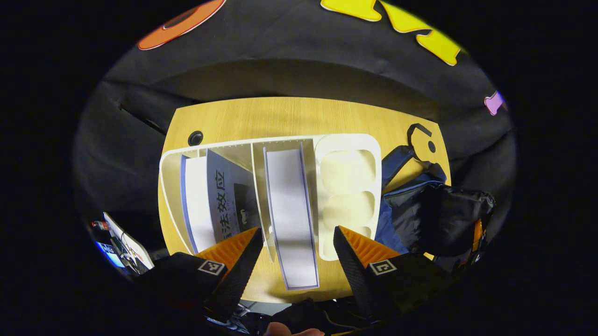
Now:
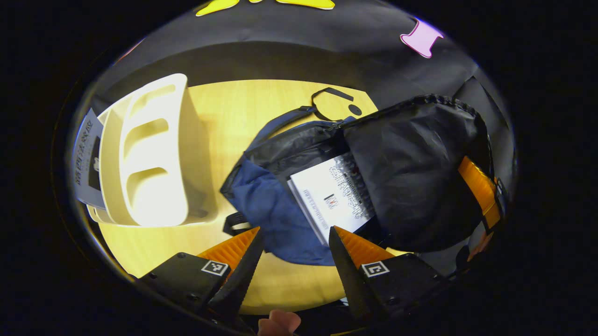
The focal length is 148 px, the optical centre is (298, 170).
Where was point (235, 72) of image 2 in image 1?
[353, 94]
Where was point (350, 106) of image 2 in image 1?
[429, 143]
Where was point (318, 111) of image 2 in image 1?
[415, 154]
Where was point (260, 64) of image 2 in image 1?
[379, 94]
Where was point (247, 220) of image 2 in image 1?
hidden
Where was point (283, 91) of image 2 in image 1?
[389, 123]
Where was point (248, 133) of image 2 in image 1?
hidden
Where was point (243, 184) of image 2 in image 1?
hidden
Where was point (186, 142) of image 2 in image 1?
hidden
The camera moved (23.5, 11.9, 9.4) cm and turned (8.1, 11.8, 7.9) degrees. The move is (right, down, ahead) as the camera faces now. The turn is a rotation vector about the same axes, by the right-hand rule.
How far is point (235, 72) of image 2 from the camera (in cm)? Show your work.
Same point in image 1: (353, 94)
Lens distortion: too large to triangulate
Estimated depth ≈ 32.0 cm
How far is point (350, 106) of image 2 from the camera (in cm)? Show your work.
Same point in image 1: (429, 143)
Lens distortion: too large to triangulate
Estimated depth ≈ 42.7 cm
